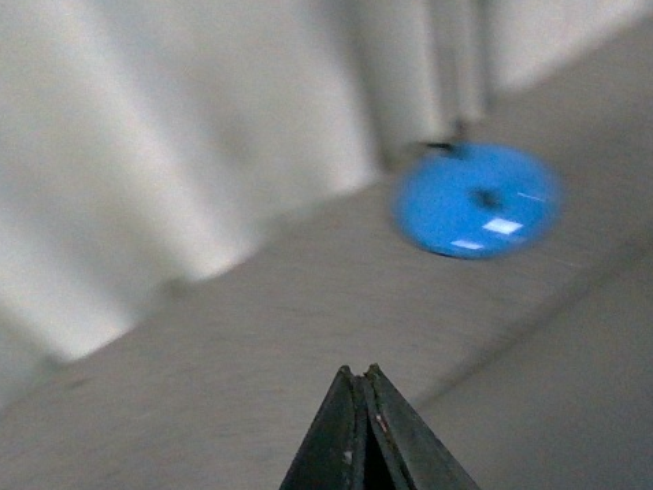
Could you estimate how far the point at (368, 284) is from the camera? No need to be exact. Approximately 19 in
Measure how far the point at (47, 360) and the point at (368, 284) are from each other. No need to be exact. Approximately 12 in
The point at (440, 117) to the point at (288, 163), how far? No need to be exact. Approximately 7 in
